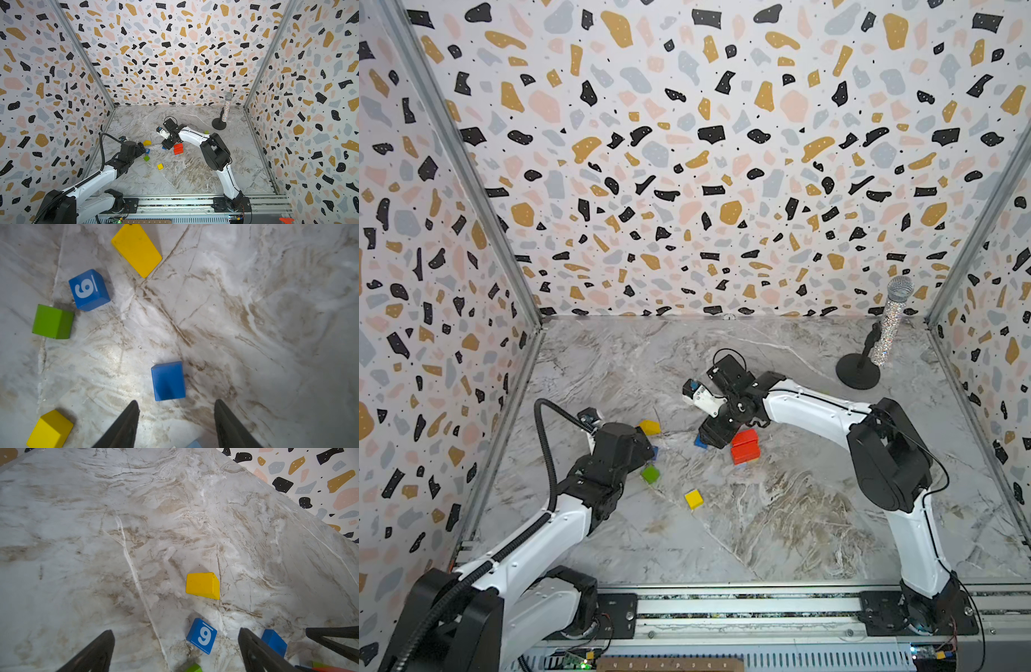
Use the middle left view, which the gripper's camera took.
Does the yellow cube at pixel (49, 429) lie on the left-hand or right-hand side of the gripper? Left.
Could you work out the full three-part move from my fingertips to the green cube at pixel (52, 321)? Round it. Approximately 13cm left, 4cm up and 6cm forward.
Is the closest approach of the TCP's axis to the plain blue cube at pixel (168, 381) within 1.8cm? yep
